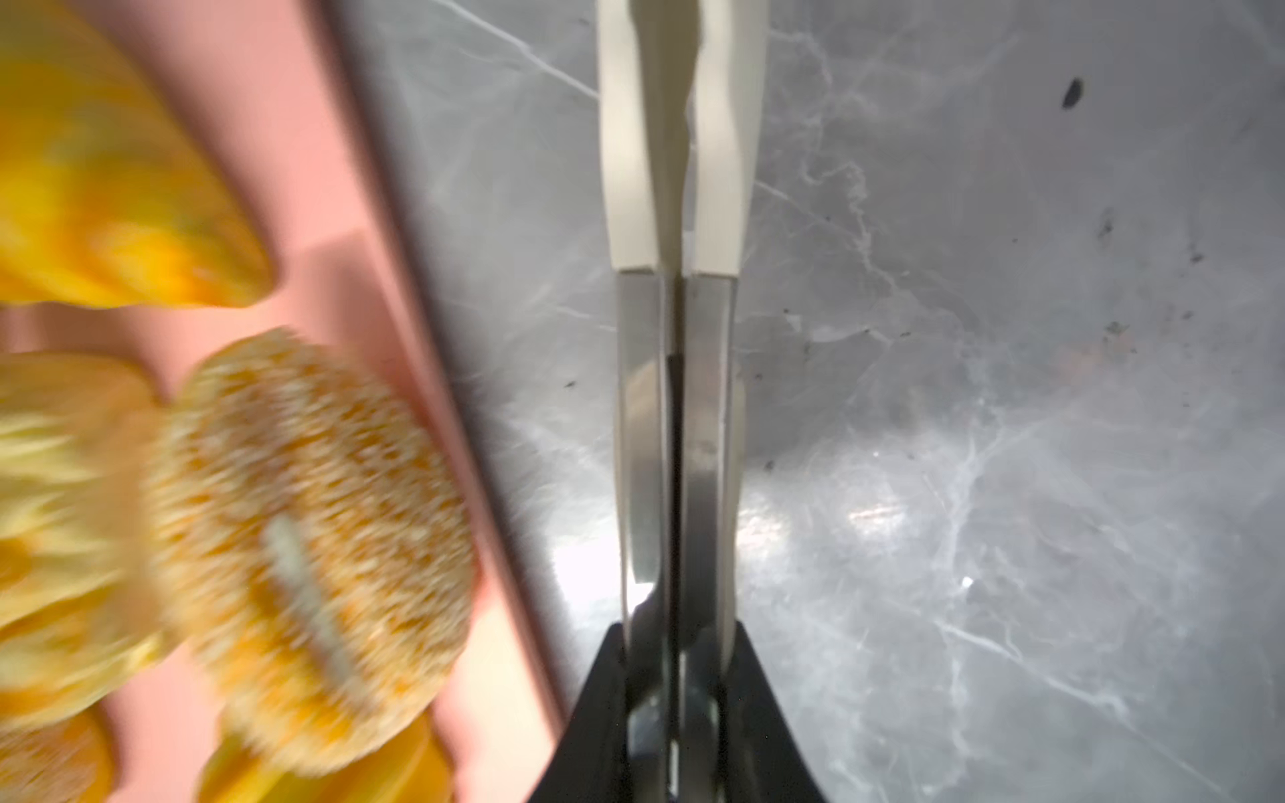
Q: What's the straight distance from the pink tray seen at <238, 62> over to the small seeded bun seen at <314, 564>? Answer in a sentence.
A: I'd say 134 mm.
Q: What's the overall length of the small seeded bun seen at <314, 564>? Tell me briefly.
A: Somewhere around 100 mm.
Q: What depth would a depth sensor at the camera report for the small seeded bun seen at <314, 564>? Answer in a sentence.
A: That's 100 mm.
